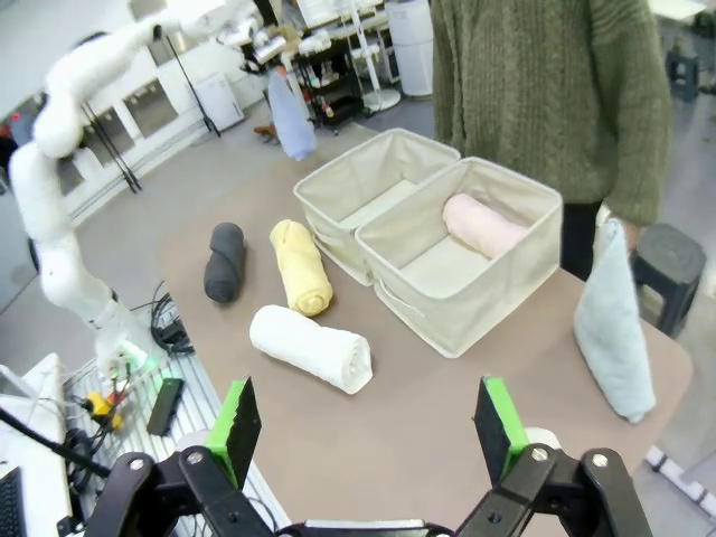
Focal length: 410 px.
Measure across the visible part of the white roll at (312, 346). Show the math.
True span ≈ 7.3 cm
Edge pixels: (302, 369), (322, 326)
Span in the image = sqrt((322 - 302)^2 + (369 - 326)^2) = 47 px
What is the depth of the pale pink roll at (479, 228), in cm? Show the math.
True span ≈ 7.4 cm
Edge pixels: (470, 245), (490, 209)
Span in the image = sqrt((490 - 470)^2 + (245 - 209)^2) = 41 px
Distance from the camera = focal length * true span / span in the image = 410 * 7.4 / 41 = 74.0 cm
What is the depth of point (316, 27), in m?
3.018
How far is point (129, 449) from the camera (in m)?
0.808
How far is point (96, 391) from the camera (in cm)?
94.5
